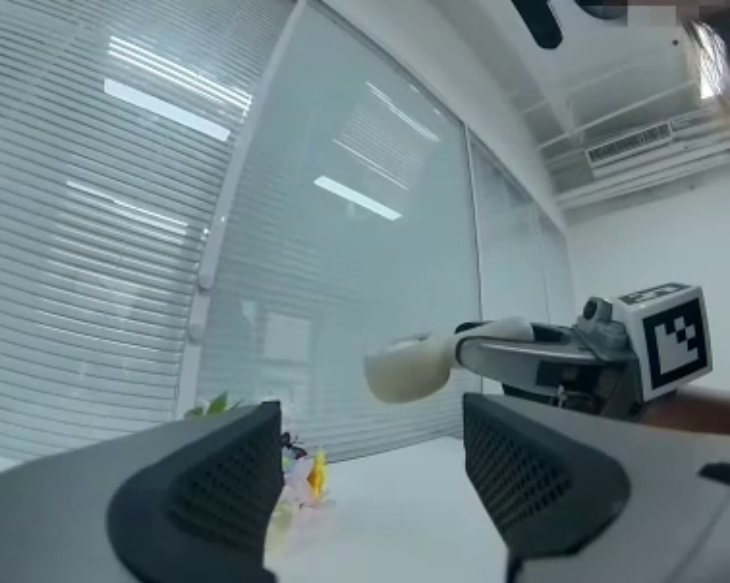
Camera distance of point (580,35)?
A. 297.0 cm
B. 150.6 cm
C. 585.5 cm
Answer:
B.
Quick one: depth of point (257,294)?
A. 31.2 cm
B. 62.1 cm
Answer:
B.
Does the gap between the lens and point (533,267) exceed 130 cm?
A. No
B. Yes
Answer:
B.
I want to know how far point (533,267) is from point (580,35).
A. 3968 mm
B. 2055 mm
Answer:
B.
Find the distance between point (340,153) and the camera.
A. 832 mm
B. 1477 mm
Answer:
A.
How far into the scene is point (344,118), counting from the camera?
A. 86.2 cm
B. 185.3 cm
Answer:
A.
